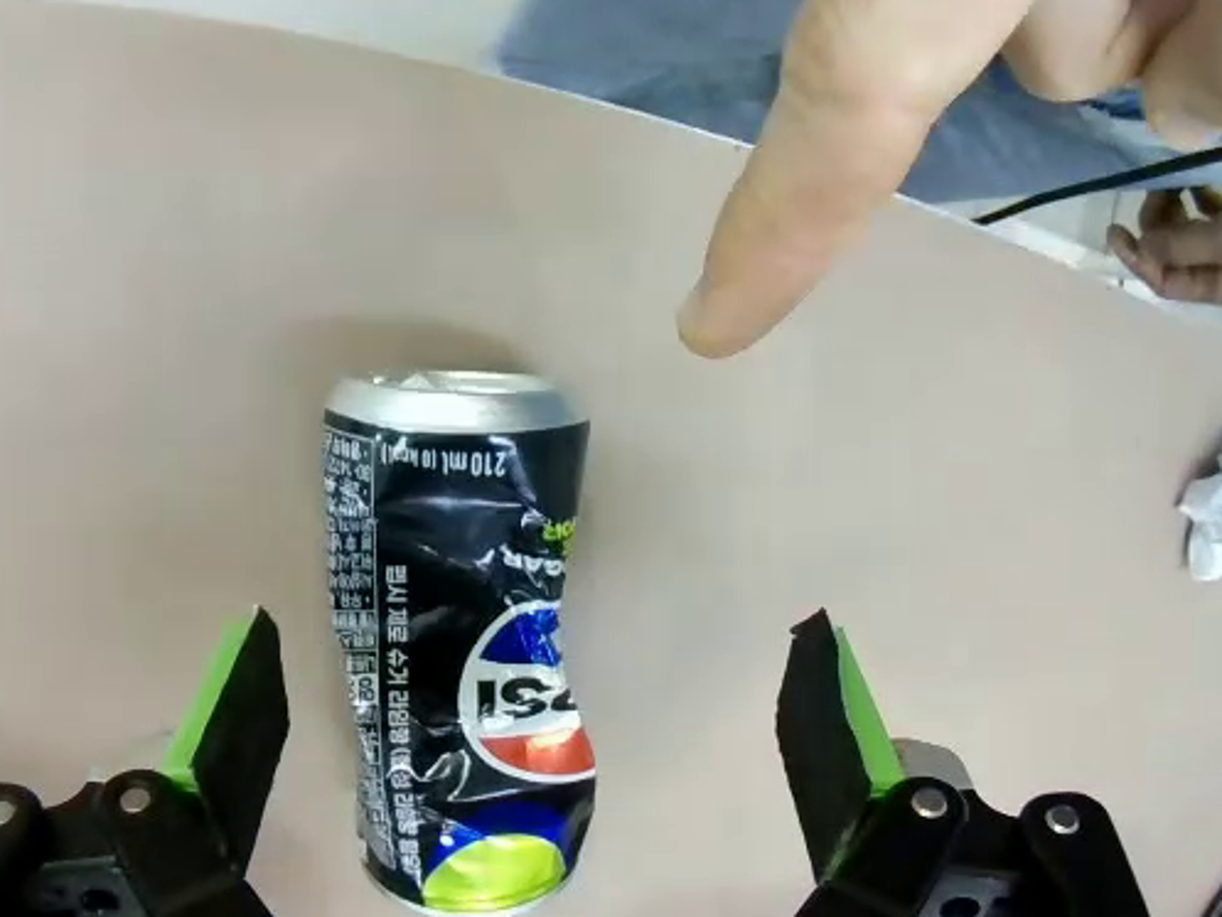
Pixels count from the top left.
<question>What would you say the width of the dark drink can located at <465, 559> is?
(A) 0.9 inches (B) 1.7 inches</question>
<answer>B</answer>
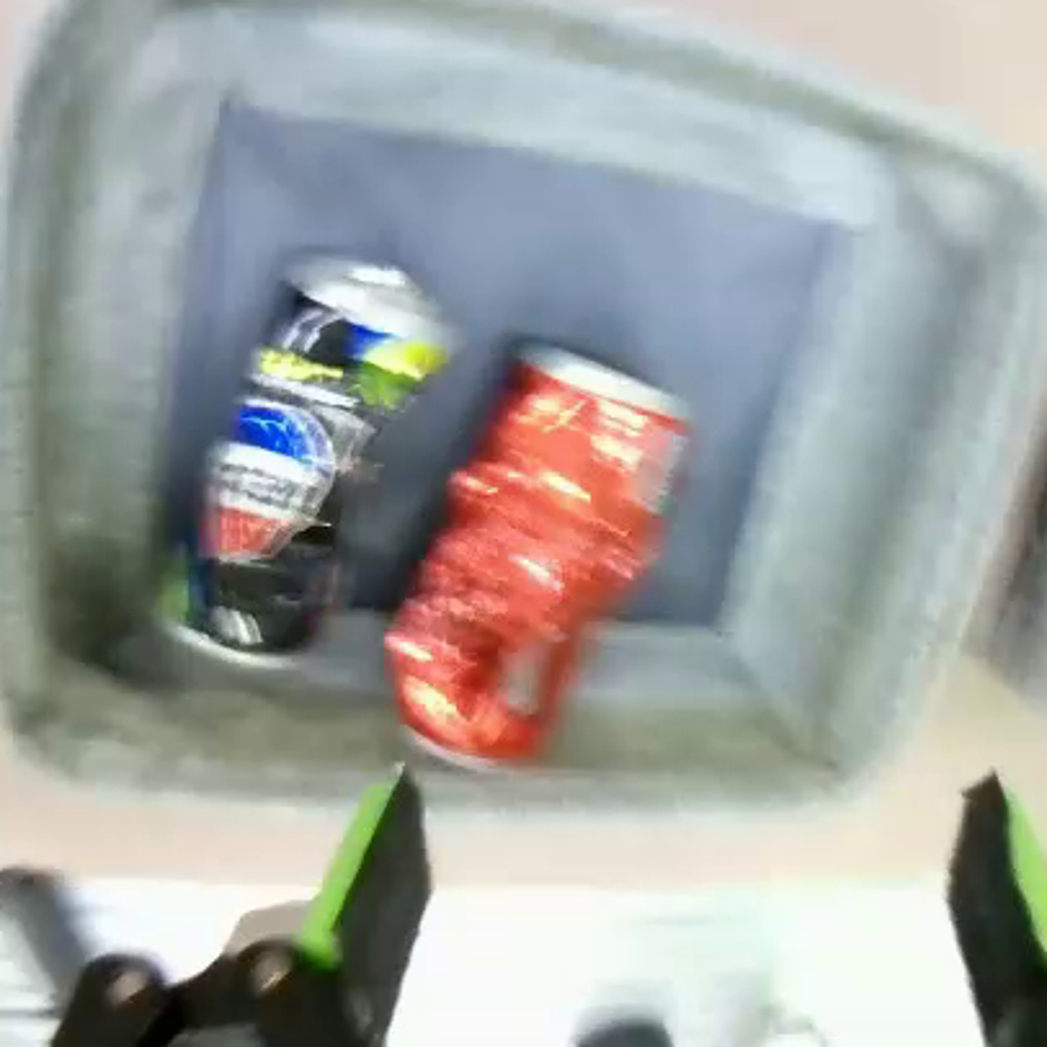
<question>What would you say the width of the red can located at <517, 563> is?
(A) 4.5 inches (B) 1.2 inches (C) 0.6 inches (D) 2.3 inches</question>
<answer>D</answer>
